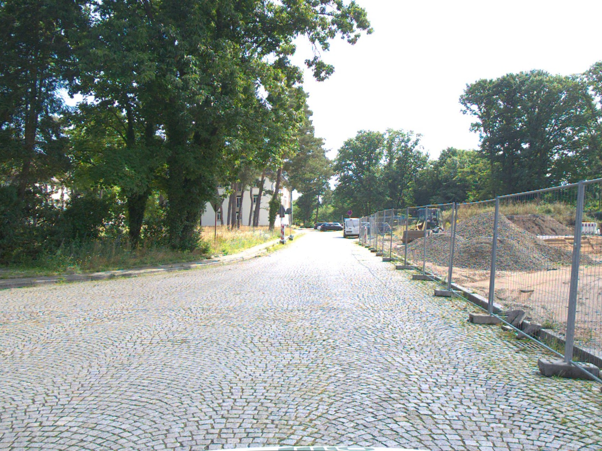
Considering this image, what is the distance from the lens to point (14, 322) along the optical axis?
1003 cm

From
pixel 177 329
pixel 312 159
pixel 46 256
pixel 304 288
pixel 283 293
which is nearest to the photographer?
pixel 177 329

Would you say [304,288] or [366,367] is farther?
[304,288]

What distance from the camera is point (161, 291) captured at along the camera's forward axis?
14404 mm

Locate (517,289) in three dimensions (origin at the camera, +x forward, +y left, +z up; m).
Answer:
(18.13, -6.43, -1.80)

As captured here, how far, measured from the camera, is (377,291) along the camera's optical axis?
13859mm

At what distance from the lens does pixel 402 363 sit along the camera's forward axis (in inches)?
273

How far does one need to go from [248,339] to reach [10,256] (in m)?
17.0

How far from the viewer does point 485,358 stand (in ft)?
23.6

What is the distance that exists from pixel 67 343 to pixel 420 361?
4.58m

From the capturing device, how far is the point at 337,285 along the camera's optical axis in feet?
49.9

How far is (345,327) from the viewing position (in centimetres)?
917

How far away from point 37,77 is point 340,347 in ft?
61.1

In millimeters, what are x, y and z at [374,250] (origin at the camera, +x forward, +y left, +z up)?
(31090, -3759, -1228)

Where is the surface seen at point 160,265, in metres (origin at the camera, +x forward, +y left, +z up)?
(23.34, 5.43, -1.47)

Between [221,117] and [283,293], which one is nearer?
[283,293]

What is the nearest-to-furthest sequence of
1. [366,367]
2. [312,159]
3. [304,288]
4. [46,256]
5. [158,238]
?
[366,367] → [304,288] → [46,256] → [158,238] → [312,159]

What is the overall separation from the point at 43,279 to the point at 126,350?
11959mm

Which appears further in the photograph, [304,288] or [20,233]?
[20,233]

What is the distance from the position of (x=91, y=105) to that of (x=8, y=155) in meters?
4.64

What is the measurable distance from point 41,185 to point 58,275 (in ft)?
16.4

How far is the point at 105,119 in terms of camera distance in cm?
2627

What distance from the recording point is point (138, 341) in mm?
8121
